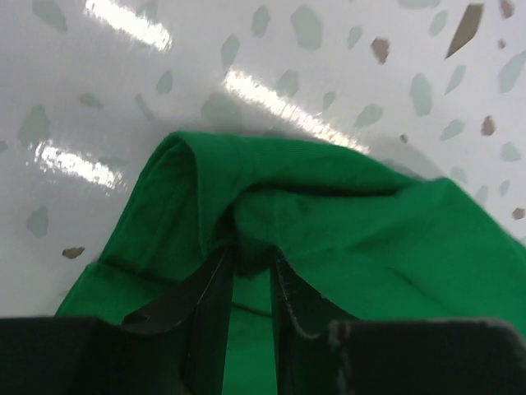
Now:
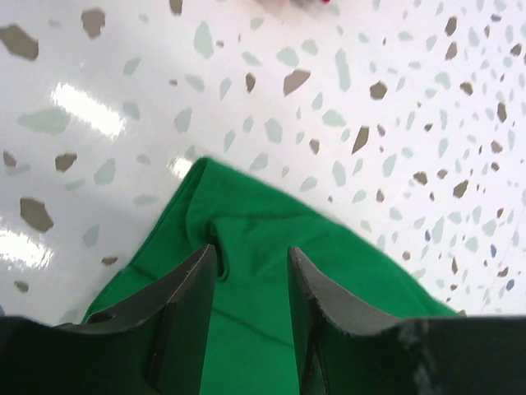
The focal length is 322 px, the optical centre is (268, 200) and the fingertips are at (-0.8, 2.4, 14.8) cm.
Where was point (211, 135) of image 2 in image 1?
[199, 50]
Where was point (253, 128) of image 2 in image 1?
[270, 27]
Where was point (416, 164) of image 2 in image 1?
out of view
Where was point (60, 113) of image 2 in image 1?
out of view
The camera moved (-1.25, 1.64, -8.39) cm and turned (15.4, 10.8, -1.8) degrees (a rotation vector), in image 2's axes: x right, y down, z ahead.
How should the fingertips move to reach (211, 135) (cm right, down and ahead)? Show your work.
Match in image 1: (199, 50)
Lens distortion: small
Corrected for the turn = (199, 50) rotated by (-15.4, -10.8, 1.8) degrees = (144, 138)
Parallax in x = 144 - 211 = -67 px
Pixels from centre = 144 - 268 = -124 px
Depth = (focal length × move right - pixels from centre × move ahead) / parallax = (322 × (-1.25) - (-124) × (-8.39)) / (-67) = (-402.5 - 1040.36) / (-67) = -1442.86 / (-67) = 21.5 cm
Right of the camera = (x - centre x) × depth / focal length = (211 - 268) × 21.5 / 322 = -3.8 cm
Down from the camera = (y - centre y) × depth / focal length = (135 - 200) × 21.5 / 322 = -4.3 cm
Offset = (right, down, depth) - fingertips = (-3.8, -4.3, 21.5) - (-0.8, 2.4, 14.8) = (-3.0, -6.7, 6.7) cm
Between the fingers? no
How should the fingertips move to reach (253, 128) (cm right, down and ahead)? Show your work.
Match in image 1: (270, 27)
Lens distortion: small
Corrected for the turn = (270, 27) rotated by (-15.4, -10.8, 1.8) degrees = (215, 124)
Parallax in x = 215 - 253 = -38 px
Pixels from centre = 215 - 268 = -53 px
Depth = (focal length × move right - pixels from centre × move ahead) / parallax = (322 × (-1.25) - (-53) × (-8.39)) / (-38) = (-402.5 - 444.67) / (-38) = -847.17 / (-38) = 22.3 cm
Right of the camera = (x - centre x) × depth / focal length = (253 - 268) × 22.3 / 322 = -1.0 cm
Down from the camera = (y - centre y) × depth / focal length = (128 - 200) × 22.3 / 322 = -5.0 cm
Offset = (right, down, depth) - fingertips = (-1.0, -5.0, 22.3) - (-0.8, 2.4, 14.8) = (-0.2, -7.4, 7.5) cm
Between the fingers? no
